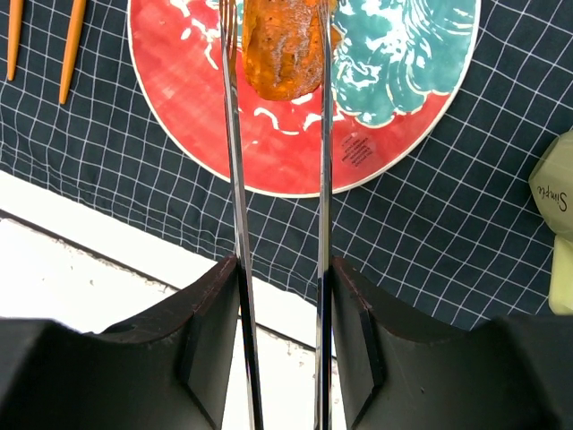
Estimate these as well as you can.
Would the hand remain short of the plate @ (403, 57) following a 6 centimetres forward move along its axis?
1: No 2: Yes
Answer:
2
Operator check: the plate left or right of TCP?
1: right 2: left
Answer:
1
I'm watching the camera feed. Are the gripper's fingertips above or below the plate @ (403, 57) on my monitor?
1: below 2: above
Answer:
1
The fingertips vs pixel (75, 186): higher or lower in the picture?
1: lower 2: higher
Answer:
1
